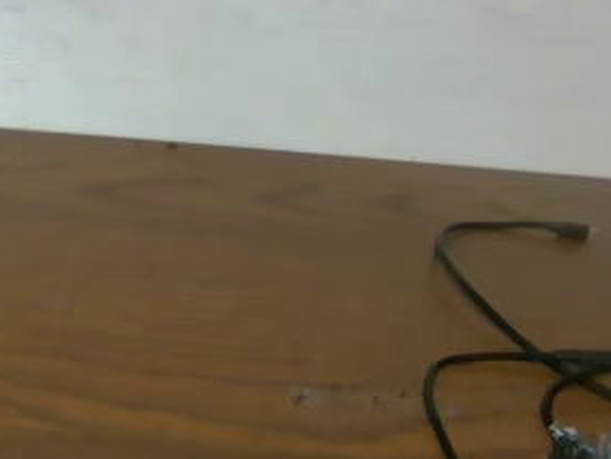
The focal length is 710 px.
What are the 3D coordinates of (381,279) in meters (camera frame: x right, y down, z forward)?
(0.045, 0.032, 0.456)

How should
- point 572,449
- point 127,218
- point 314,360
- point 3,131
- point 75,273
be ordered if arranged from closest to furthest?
1. point 572,449
2. point 314,360
3. point 75,273
4. point 127,218
5. point 3,131

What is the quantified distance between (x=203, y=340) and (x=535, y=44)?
0.36 m

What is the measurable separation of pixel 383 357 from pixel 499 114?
0.29 m

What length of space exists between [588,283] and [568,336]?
67mm

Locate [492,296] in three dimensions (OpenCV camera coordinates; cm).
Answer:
(11.0, 4.2, 45.5)

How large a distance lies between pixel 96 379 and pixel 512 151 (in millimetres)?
409

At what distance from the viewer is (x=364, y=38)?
0.57 metres

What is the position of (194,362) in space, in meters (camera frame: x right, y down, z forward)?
(-0.058, 0.069, 0.361)

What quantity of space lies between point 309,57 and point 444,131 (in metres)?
0.13

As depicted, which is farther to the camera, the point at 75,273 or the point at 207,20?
the point at 207,20

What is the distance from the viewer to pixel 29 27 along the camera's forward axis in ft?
1.81

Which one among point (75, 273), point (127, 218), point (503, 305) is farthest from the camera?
point (127, 218)

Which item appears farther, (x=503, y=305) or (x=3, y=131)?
(x=3, y=131)

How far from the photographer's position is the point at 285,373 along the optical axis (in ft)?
1.20

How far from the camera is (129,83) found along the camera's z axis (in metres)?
0.58

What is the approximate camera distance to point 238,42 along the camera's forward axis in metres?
0.56

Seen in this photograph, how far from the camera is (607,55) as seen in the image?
58.5 centimetres

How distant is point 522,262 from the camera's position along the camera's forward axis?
0.50 m

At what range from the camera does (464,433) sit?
346 millimetres

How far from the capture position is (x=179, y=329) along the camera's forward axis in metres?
0.38

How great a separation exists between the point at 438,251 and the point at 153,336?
0.21 metres

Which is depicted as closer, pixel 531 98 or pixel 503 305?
pixel 503 305
